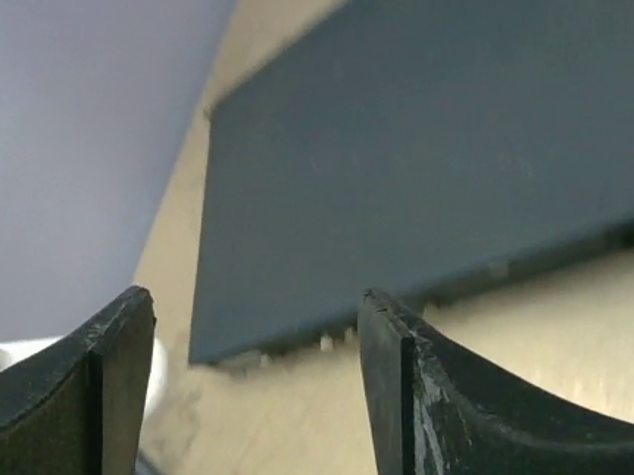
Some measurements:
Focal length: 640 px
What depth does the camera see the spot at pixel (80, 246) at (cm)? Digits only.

77.9

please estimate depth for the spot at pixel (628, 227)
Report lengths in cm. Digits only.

31.4

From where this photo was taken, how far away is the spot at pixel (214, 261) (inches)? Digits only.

22.4

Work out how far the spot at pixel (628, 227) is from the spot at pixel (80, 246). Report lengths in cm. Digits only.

64.4

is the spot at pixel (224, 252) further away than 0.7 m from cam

Nope.

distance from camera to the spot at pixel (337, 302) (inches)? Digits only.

17.2

